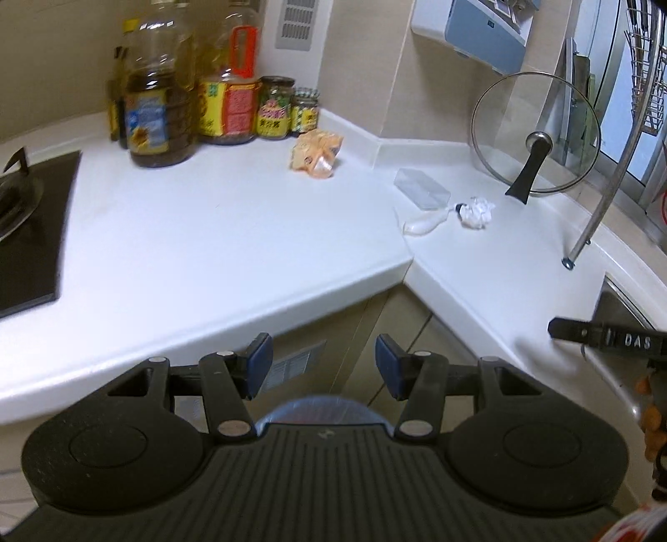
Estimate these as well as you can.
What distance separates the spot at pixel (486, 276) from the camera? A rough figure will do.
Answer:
363 mm
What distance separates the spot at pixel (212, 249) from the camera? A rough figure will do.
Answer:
314 mm
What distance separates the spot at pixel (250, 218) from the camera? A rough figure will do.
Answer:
367 mm
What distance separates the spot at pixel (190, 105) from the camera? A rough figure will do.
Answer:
425 mm
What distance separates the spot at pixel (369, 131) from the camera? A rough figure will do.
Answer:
527 mm
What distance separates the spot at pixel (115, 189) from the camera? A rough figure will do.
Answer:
371 mm
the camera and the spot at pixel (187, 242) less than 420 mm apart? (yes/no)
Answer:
yes
